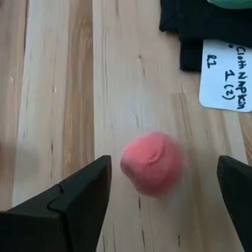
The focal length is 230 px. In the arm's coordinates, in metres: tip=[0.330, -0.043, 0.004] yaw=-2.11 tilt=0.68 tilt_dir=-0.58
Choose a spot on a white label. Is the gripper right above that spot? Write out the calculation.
White label: pixel (228, 74)
Going straight down, the gripper lands at: (169, 167)
Error right in the image ≈ 0.041 m
Error up in the image ≈ 0.062 m
Image right, in the arm's axes = (cos(yaw), sin(yaw)) = (cos(-2.11), sin(-2.11)) = (-0.513, -0.858)
Image up, in the arm's axes = (-sin(yaw), cos(yaw)) = (0.858, -0.513)
Move = error right · image right + error up · image up = 0.041 · (-0.513, -0.858) + 0.062 · (0.858, -0.513) = (0.032, -0.067) m
New position = tip + move = (0.330, -0.043) + (0.032, -0.067) = (0.362, -0.110) m
Length of the move = √(0.032² + (-0.067)²) = 0.074 m
Lined up (within 0.02 m)? 0.074 ≥ 0.02, so no
